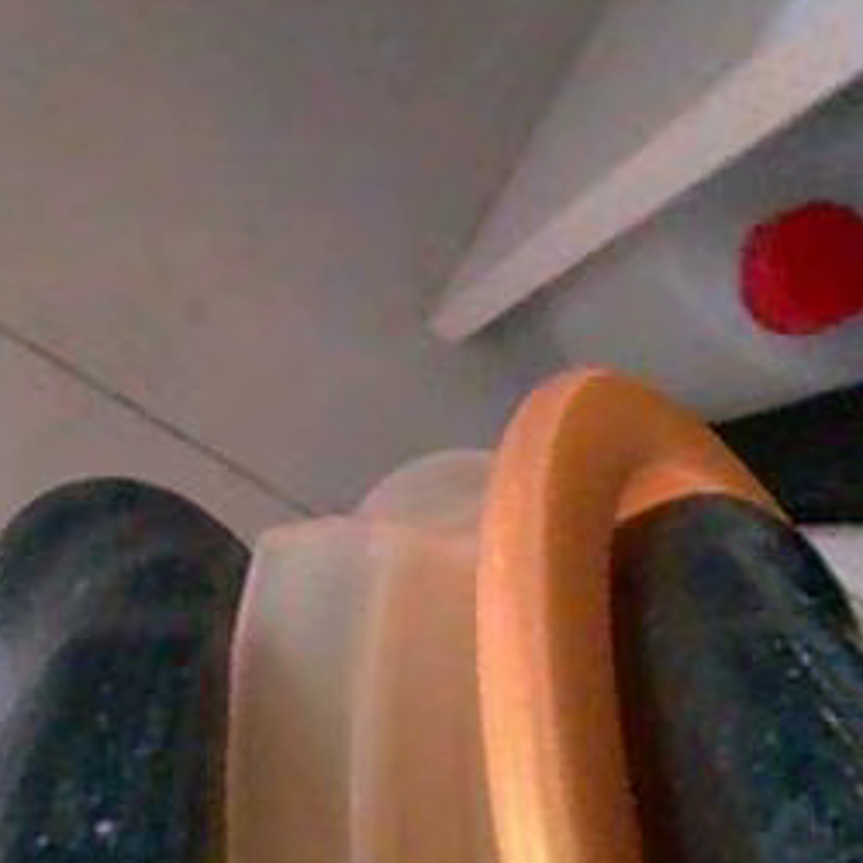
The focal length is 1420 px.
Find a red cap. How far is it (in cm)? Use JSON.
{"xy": [802, 270], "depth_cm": 46.5}
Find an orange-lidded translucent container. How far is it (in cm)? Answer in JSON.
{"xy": [433, 850], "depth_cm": 7.5}
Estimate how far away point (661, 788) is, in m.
0.07
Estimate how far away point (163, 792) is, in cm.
6.9
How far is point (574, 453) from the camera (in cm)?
9.5
